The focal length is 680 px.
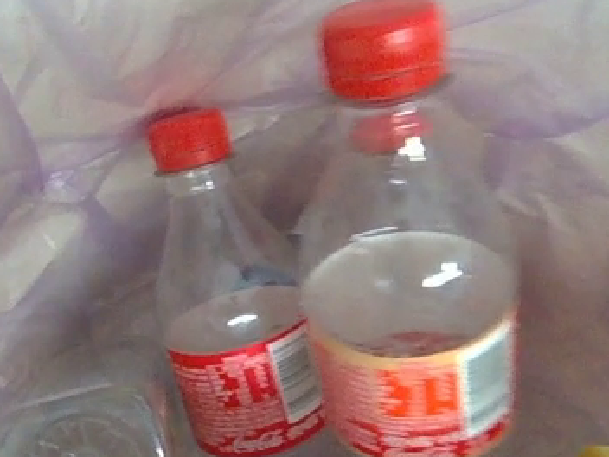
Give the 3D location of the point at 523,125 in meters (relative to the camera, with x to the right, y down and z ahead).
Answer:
(0.070, -0.033, 0.223)

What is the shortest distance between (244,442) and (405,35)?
15.6 cm

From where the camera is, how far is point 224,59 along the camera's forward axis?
0.689 ft

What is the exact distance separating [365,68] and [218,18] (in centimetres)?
4.5

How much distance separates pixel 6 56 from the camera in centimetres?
15.2

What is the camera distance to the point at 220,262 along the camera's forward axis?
0.238m

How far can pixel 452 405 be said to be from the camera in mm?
195

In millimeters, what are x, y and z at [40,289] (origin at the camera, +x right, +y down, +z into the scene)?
(-89, 21, 222)

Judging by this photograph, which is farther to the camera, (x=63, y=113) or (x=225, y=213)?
(x=225, y=213)

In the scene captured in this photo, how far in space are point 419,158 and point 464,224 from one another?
0.023 meters

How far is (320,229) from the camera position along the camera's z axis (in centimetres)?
20.9

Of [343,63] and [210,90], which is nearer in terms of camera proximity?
[343,63]

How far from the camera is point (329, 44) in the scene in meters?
0.189

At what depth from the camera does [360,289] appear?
0.199m

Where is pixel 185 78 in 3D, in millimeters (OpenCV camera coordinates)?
(-37, -47, 212)

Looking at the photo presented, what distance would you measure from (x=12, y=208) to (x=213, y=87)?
0.247 ft

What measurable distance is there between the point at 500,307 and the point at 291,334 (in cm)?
7.4

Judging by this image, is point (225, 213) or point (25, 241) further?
point (225, 213)

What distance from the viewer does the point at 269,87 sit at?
0.761 feet

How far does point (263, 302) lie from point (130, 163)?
6.7 cm

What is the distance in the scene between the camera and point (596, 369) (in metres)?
0.266
